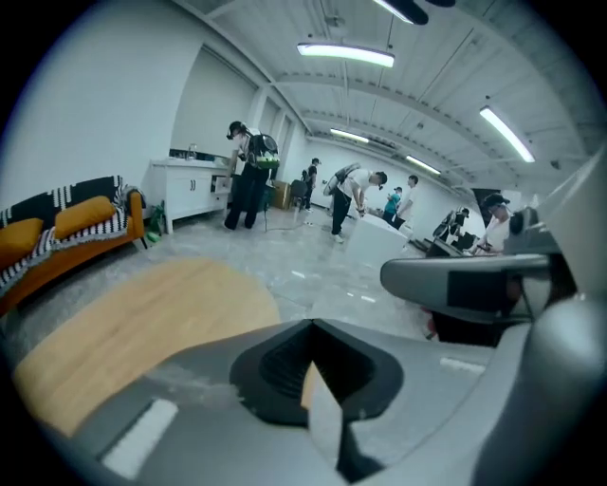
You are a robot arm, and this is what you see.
Query: Compared with the point at (189,228), is the point at (307,160) closer to the camera?
Result: no
Query: Is the point at (255,211) farther from the camera than the point at (285,196)?
Result: no
Query: Tell me how far into the scene the point at (213,213) sits, measured from the camera. (in feet) Just the number.
Result: 7.0
Query: i need the depth for the point at (265,133)
(in feet) Just the number.
Result: 9.6
Query: What's the distance to the point at (311,149) from the camera position (feet)? Just the number.
Result: 15.5
Query: Can you measure the point at (307,160) to the point at (285,196) (feet)? Just the number.
Result: 8.2
